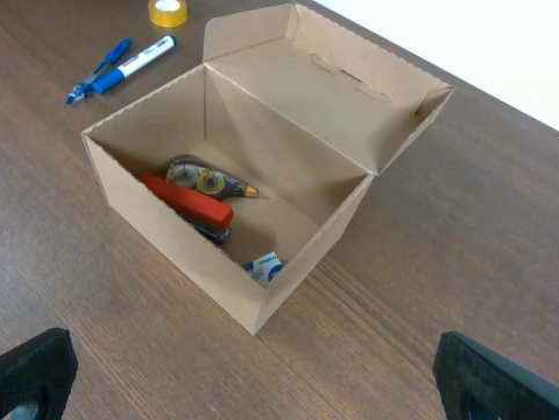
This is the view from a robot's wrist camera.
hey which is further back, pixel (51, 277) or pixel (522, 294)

pixel (522, 294)

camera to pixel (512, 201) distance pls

448 mm

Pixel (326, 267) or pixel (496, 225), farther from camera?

pixel (496, 225)

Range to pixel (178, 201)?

337 mm

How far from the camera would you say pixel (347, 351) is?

323 mm

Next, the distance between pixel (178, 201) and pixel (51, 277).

129 mm

